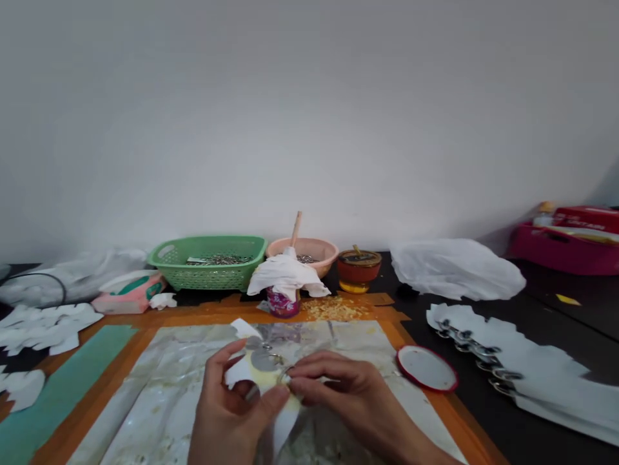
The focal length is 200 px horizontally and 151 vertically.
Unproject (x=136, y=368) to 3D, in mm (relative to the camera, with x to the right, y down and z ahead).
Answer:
(-265, 280, 275)

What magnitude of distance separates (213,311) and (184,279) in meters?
0.119

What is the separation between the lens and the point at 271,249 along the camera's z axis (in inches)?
21.00

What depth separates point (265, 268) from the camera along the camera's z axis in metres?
0.364

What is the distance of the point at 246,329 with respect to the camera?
1.060 ft

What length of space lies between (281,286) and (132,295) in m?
0.330

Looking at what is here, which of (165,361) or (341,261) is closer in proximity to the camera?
(165,361)

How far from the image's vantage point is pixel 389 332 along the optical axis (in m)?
0.394

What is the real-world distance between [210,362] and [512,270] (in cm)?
60.3

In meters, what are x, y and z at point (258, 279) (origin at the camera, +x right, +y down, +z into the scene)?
(-0.093, 0.113, 0.356)

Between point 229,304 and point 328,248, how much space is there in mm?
309

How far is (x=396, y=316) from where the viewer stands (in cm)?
43.4

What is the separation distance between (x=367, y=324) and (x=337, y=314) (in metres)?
0.055

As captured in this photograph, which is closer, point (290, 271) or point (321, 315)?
point (290, 271)

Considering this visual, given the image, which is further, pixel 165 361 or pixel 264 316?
pixel 264 316

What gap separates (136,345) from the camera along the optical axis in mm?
309

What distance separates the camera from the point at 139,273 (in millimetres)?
412

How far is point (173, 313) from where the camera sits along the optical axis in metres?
0.390

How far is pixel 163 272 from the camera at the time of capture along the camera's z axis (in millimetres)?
422

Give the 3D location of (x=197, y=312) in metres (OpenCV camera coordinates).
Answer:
(-0.235, 0.225, 0.396)

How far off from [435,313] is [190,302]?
0.510 meters
